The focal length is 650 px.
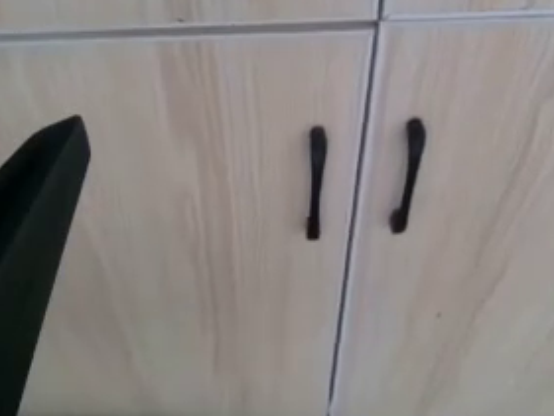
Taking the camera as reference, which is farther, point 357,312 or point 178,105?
point 357,312

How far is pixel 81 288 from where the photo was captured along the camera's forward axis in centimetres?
70.9

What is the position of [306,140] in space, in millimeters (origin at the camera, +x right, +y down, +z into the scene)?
(25, -54, 525)

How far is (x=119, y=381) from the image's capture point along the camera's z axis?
3.096 ft

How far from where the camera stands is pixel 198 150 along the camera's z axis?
52.6 cm

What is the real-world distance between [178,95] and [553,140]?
0.323m

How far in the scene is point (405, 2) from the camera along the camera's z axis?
0.420 meters

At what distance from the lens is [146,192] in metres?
0.568

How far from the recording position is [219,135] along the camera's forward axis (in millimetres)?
511

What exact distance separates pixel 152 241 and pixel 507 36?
0.371 meters

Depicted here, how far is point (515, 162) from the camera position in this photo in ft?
1.890

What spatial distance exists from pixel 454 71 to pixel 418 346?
517 millimetres

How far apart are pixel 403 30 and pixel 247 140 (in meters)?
0.152

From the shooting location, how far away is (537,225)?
66.5 centimetres

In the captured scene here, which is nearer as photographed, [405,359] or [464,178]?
[464,178]

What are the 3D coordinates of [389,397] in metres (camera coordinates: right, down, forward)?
(0.181, 0.302, 1.061)

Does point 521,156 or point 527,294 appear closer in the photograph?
point 521,156
